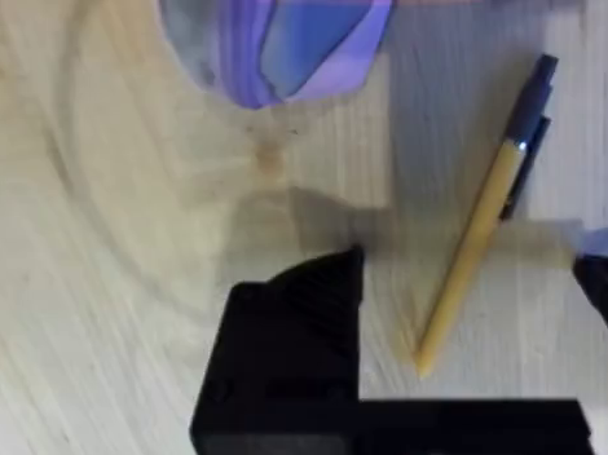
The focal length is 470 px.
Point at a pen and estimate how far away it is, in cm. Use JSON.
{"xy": [528, 124], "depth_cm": 18.0}
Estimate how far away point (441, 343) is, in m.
0.22
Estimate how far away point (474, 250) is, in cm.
20.0
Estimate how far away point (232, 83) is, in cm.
12.8
